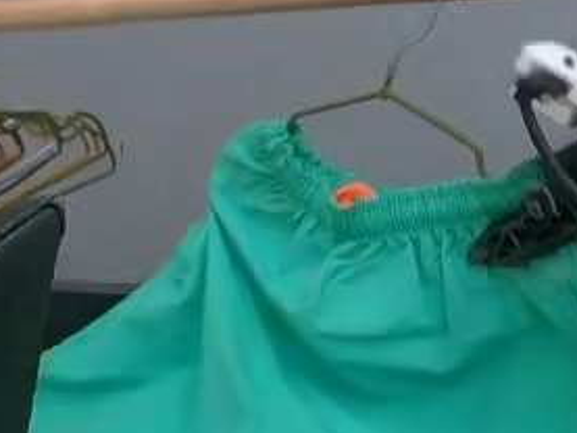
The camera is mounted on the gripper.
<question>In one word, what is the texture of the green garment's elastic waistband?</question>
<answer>Gathered</answer>
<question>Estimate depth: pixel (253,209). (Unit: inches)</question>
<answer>Looks like 20.5 inches.</answer>
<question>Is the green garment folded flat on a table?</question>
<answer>No, it is on a hanger.</answer>
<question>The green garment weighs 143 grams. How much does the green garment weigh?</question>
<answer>The green garment weighs 143 grams.</answer>
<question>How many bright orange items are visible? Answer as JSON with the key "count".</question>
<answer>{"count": 1}</answer>
